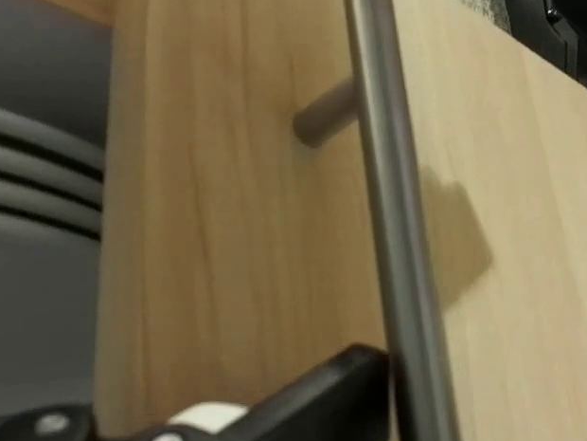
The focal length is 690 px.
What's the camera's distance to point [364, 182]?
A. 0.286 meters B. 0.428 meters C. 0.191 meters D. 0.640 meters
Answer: C
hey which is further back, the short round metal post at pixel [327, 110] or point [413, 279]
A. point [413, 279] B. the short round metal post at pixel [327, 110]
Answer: B
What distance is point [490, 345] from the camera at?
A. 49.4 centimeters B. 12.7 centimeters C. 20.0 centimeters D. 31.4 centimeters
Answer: C
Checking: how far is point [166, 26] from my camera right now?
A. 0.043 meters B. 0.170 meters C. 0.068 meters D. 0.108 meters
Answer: B
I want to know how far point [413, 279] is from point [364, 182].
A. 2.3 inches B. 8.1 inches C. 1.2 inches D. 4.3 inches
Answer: A
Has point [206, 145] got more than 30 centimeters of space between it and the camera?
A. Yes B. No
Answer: B
